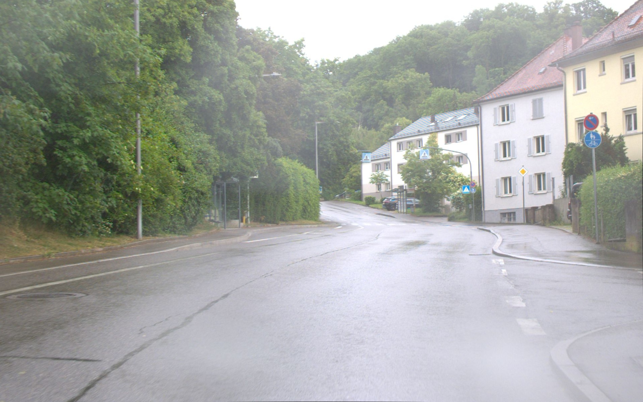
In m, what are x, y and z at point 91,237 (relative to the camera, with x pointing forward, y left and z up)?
(29.05, 5.76, -1.01)

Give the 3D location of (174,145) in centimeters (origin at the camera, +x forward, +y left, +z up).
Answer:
(3630, 458, 161)

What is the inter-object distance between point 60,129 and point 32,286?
35.6 feet

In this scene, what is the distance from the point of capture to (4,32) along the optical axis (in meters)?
21.9

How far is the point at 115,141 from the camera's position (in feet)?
91.4

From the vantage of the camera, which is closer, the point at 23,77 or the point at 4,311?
the point at 4,311

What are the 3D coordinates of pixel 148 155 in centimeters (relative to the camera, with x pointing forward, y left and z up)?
(3218, 479, 116)

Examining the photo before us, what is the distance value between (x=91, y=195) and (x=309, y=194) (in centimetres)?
4999

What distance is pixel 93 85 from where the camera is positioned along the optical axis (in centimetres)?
2867

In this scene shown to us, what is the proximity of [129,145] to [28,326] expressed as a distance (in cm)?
1604

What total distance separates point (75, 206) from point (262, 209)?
35.4 metres

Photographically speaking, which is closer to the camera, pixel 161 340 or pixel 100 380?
pixel 100 380

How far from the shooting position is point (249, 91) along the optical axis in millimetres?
42782

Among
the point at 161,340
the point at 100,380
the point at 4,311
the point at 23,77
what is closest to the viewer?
the point at 100,380

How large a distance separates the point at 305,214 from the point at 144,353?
67120 mm

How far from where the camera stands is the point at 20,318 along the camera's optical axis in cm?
1295

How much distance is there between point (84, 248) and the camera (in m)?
26.7

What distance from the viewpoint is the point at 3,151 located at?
24.2 meters

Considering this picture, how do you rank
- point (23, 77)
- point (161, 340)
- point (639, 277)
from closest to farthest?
point (161, 340) → point (639, 277) → point (23, 77)

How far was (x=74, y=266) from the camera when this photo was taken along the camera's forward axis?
22119 millimetres

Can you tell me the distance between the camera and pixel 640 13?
63.4 meters

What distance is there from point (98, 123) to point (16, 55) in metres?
6.85

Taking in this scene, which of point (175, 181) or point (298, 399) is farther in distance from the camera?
point (175, 181)
